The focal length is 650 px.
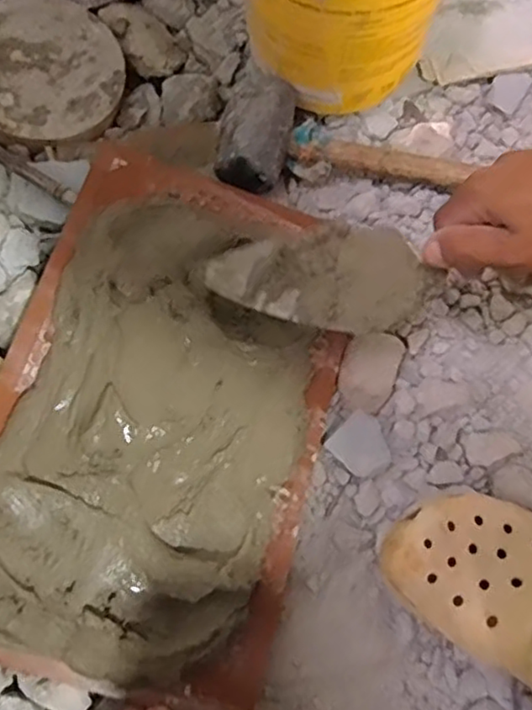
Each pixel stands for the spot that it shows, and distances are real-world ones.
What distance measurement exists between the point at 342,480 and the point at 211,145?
0.33 metres

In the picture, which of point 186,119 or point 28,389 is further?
point 186,119

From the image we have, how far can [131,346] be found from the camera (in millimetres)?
497

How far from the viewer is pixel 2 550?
1.438ft

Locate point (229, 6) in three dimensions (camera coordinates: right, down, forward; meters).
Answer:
(-0.038, -0.367, 0.668)

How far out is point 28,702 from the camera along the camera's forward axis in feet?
1.52

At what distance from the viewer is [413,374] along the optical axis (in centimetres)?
56.6

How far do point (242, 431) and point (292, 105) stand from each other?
297mm

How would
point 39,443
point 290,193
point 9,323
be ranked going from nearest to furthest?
point 39,443
point 9,323
point 290,193

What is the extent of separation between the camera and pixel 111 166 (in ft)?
1.80

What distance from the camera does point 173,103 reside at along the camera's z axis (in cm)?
62.9

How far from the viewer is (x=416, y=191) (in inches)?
23.97

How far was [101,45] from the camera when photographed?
23.97 inches

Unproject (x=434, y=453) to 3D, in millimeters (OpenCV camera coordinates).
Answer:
(140, 81, 553)

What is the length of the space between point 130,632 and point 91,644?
1.05 inches

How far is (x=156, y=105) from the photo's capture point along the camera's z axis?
0.64 metres

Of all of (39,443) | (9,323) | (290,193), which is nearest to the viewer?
(39,443)

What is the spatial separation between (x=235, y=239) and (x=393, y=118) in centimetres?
23.0

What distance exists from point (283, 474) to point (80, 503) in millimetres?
152

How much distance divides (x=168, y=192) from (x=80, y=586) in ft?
1.03

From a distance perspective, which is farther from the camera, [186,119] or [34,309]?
[186,119]

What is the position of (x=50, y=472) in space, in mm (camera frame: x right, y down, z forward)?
(-153, 82, 460)

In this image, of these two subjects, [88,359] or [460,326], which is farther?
[460,326]
